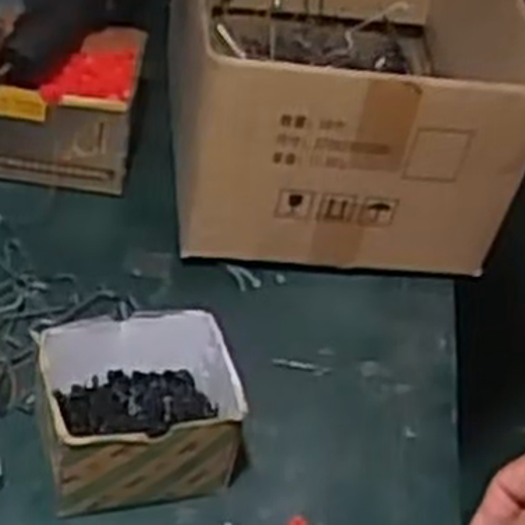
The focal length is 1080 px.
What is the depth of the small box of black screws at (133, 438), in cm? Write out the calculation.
Opposite edges: (37, 414), (247, 414)
Physical size ≈ 16.1 cm
Apparent size = 247 - 37 = 210 px
Distance = focal length * physical size / apparent size = 1080 * 16.1 / 210 = 82.8 cm
